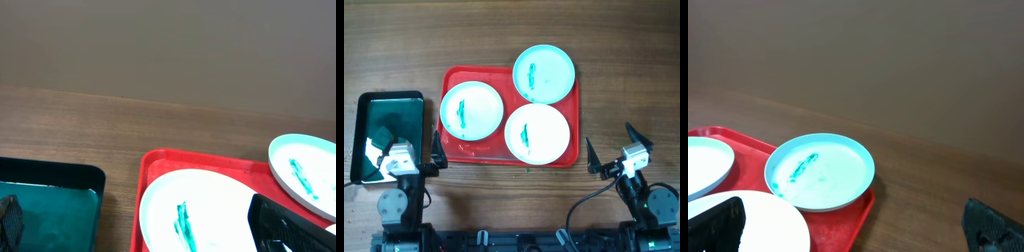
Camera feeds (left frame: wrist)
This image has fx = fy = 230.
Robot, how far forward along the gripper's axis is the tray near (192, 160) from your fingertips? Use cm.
26.1cm

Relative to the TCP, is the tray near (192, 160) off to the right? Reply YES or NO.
YES

